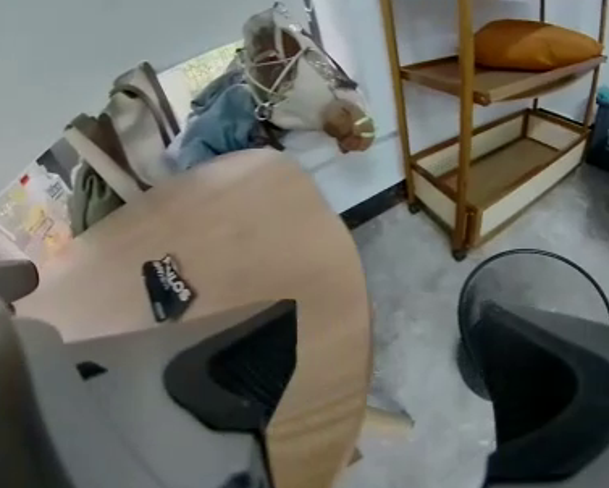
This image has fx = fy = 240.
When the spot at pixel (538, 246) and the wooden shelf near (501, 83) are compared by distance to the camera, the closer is the wooden shelf near (501, 83).
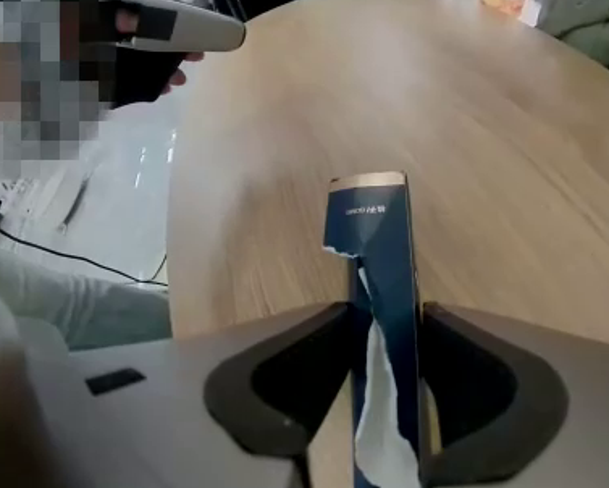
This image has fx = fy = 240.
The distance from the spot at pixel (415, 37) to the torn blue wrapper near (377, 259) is 0.30m.
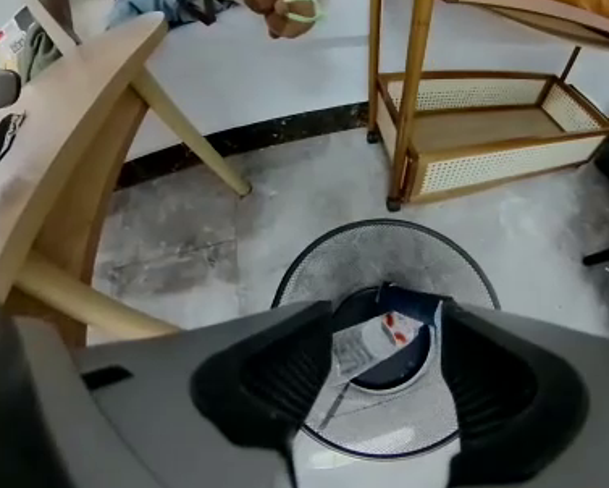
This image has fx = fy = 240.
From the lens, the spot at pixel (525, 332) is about 0.06m away.
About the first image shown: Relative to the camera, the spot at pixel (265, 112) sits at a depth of 0.40m.
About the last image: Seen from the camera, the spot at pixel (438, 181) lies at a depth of 0.43m.
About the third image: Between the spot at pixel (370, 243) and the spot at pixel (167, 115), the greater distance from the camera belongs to the spot at pixel (167, 115).
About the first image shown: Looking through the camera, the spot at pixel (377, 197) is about 0.75m away.
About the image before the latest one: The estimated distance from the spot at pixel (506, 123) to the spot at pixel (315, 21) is 0.39m.
